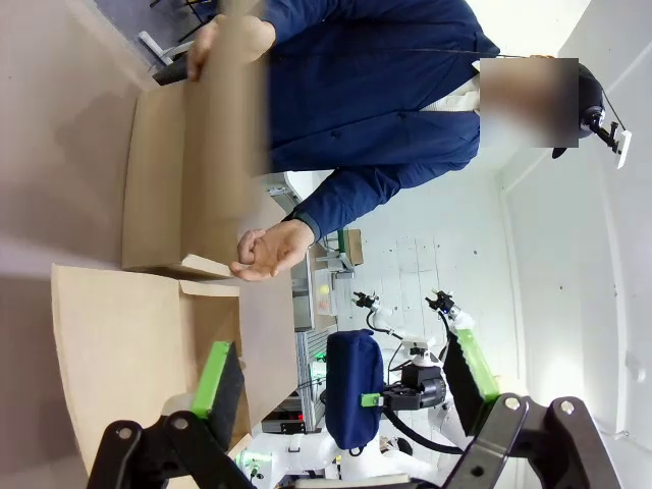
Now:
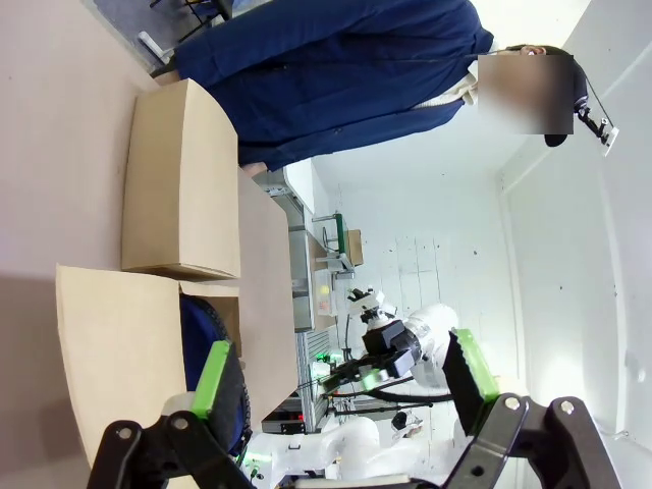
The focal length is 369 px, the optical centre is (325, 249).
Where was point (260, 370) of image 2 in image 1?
[260, 370]
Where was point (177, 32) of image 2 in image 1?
[178, 31]
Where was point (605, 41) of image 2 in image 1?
[606, 41]
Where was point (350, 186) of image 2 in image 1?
hidden
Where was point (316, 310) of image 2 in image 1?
[316, 309]
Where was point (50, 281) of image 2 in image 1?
[46, 281]
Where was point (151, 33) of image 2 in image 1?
[151, 32]
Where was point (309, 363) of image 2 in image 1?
[309, 362]
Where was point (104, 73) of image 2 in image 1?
[103, 73]
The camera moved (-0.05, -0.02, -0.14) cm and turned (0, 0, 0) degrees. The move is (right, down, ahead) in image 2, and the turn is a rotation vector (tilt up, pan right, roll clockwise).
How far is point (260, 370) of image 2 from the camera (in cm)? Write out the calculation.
Match in image 1: (260, 370)
Lens distortion: small
Corrected for the turn = (260, 370) rotated by (0, 0, 0) degrees = (260, 370)
Disparity in x = 260 − 260 = 0 px, too small to triangulate
Depth ≈ 83.0 cm
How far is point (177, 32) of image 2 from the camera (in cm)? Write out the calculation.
Match in image 1: (178, 31)
Lens distortion: too large to triangulate
Depth ≈ 175.2 cm
